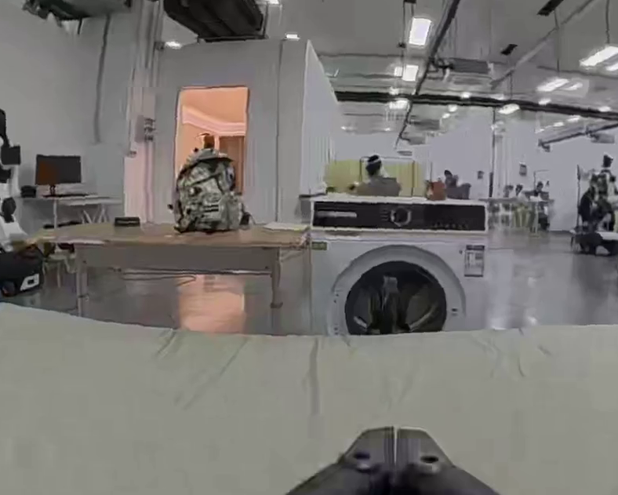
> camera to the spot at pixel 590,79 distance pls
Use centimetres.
672.2 centimetres
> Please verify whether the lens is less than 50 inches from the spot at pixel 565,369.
yes
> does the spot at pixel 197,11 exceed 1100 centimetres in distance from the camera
no
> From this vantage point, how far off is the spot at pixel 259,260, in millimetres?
1453 millimetres
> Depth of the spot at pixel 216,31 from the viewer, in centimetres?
594.9 centimetres
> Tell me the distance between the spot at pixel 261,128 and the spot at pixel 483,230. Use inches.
214.6 inches
